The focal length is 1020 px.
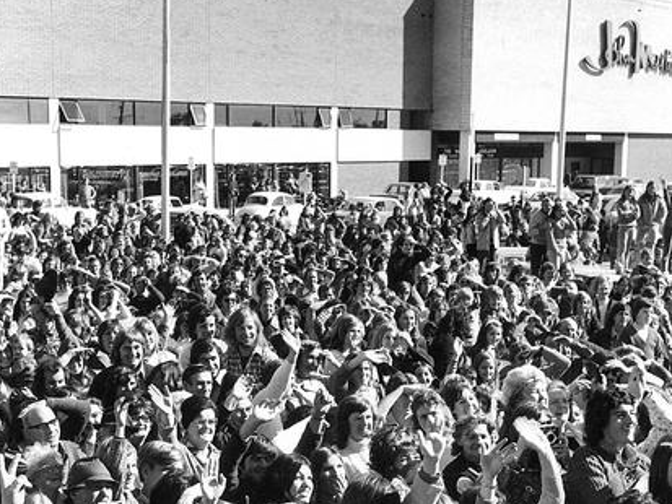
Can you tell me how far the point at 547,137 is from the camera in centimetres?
5256

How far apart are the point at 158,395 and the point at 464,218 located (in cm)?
1586

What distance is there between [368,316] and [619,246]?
36.5 feet

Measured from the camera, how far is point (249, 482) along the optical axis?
4914mm

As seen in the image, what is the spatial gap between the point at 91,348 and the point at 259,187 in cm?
3271

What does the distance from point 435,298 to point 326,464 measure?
5075mm

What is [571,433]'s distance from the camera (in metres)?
5.82

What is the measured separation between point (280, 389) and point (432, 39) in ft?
141

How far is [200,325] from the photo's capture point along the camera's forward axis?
7.98m

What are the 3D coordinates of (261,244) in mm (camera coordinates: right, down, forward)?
(-1224, -120, 16643)

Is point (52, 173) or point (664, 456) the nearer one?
point (664, 456)

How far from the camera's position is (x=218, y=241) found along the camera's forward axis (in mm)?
15535

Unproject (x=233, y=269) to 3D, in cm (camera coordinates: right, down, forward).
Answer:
(-116, 19, 1155)

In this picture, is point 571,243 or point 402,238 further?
point 571,243

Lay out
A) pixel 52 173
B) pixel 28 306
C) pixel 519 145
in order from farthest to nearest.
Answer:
pixel 519 145 > pixel 52 173 > pixel 28 306

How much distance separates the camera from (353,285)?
10572 mm

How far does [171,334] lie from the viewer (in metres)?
9.67

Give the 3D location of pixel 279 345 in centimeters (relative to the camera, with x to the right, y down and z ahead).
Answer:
(-44, 73, 792)

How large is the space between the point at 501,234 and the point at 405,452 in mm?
17623

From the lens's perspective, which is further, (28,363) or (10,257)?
(10,257)

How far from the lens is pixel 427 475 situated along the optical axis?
14.9ft

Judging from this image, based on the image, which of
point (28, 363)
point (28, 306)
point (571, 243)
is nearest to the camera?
point (28, 363)

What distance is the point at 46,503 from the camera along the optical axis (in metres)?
4.72
